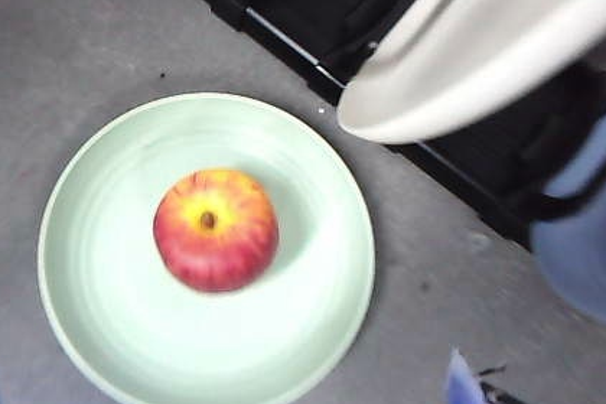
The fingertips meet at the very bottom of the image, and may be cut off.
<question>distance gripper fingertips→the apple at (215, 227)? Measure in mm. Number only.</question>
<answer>211</answer>
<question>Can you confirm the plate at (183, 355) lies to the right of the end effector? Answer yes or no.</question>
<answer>No</answer>
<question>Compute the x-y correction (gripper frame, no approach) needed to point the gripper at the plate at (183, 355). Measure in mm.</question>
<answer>27 left, then 125 down</answer>
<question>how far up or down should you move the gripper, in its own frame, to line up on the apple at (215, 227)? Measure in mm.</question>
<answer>34 down</answer>
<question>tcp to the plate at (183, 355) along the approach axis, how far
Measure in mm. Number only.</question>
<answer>232</answer>
